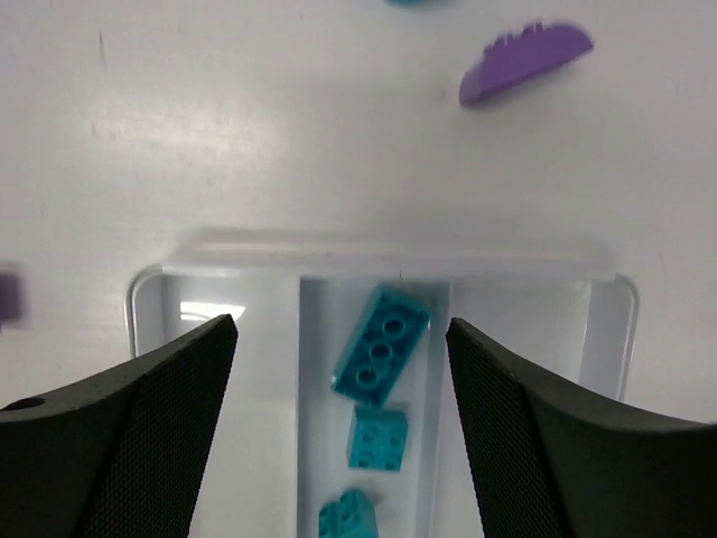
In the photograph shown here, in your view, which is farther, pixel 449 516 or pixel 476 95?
pixel 449 516

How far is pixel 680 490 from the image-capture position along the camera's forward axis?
0.05 meters

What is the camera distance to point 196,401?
0.11 m

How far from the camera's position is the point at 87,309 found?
0.25 m

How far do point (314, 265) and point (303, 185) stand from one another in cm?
4.6

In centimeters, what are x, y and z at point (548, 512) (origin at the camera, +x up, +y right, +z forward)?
(-4.0, 3.2, 7.2)

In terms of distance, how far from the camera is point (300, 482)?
276mm

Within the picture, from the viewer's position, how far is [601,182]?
262mm

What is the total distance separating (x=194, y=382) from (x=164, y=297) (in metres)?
0.15

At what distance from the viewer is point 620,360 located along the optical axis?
9.81 inches

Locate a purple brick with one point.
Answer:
(525,62)

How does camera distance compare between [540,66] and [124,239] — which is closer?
[540,66]

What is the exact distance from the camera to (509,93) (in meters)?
0.25

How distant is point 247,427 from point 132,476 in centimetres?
19.6

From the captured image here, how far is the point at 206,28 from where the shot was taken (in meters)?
0.23

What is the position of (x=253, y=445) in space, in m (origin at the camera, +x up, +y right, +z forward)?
(-0.108, -0.064, 0.271)

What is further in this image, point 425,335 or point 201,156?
point 425,335

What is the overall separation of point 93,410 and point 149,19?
0.23 meters
